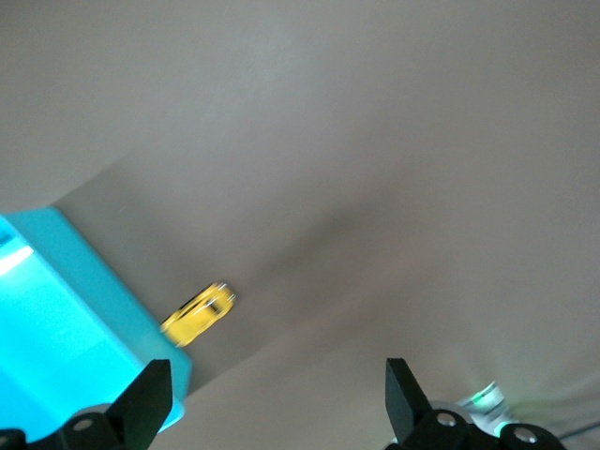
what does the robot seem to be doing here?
It looks like it's moving a small toy into or out of a container, though nothing is in the gripper yet.
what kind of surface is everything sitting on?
A plain, smooth gray surface.
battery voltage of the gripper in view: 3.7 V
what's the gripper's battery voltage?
The gripper's battery voltage is 3.7 V.
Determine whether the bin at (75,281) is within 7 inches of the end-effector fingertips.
no
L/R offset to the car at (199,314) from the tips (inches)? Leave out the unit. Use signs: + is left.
5.4
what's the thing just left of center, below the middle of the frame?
It's a small yellow toy car.
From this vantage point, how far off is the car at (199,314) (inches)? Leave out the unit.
20.2
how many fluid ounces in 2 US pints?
32 fl oz
